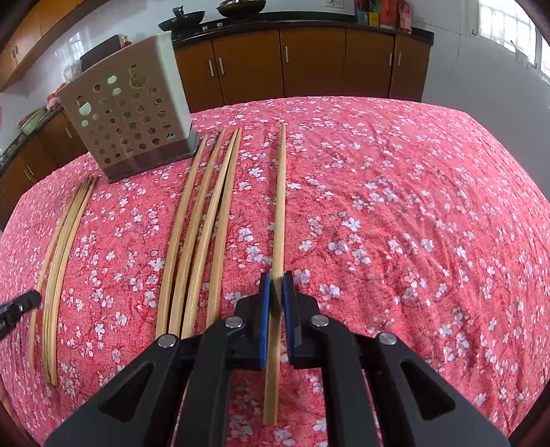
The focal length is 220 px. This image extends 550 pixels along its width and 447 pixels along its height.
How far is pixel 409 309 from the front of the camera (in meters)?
0.11

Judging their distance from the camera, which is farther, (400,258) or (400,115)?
(400,115)

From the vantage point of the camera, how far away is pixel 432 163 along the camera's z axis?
19.5cm

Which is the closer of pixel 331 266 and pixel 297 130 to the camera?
pixel 331 266

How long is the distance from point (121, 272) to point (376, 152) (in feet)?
0.87

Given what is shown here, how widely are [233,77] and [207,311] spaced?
1.32 meters

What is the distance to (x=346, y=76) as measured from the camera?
3.743ft

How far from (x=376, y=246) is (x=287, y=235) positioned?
62mm

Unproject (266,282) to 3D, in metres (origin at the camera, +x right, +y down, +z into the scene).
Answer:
(-0.004, 0.030, 0.109)

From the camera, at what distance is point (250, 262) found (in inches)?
5.50

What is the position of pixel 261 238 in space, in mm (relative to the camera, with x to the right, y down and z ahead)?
(-9, 10, 150)

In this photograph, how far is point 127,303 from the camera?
12.3 centimetres

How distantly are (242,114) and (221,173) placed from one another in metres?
0.14

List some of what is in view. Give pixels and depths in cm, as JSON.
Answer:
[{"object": "flowered tablecloth", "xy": [401, 224], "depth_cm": 14.7}, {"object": "perforated utensil holder", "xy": [132, 111], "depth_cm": 16.1}]

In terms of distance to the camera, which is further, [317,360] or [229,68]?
[229,68]

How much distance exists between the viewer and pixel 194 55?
2.899ft

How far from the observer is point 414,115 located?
10.85 inches

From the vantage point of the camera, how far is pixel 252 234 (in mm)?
153
